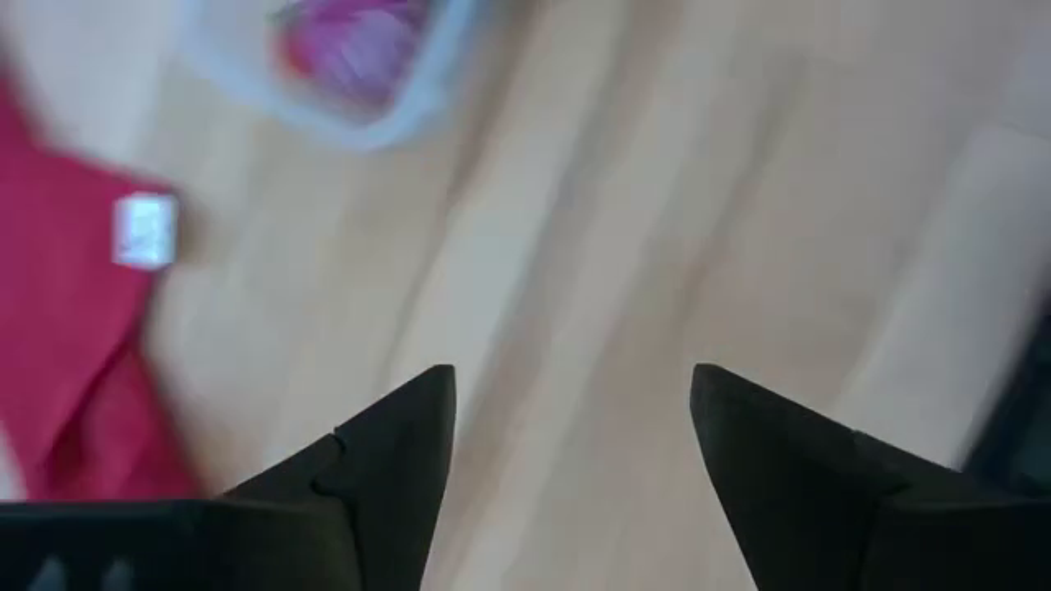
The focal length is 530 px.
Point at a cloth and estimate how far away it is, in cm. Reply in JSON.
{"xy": [92, 440], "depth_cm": 27.5}
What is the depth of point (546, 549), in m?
0.240
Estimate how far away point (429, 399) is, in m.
0.088
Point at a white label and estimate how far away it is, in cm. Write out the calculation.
Pixel: (143, 229)
Edge pixels: (144, 268), (146, 192)
Size in pixels = √((146 - 144)² + (268 - 192)²) = 76 px
Physical size ≈ 4.1 cm
Distance = focal length · physical size / size in pixels = 530 · 4.1 / 76 = 28.6 cm
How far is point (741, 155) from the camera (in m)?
0.216
